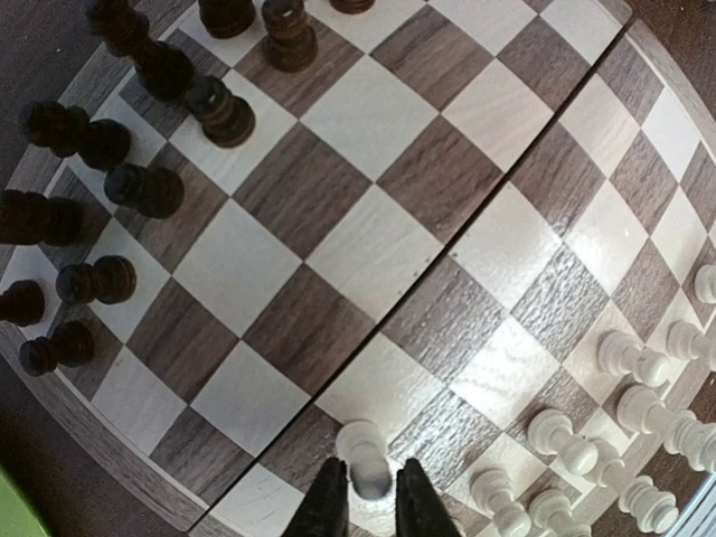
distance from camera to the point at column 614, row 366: 11.0 cm
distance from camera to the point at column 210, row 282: 10.7 cm
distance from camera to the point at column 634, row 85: 11.0 cm
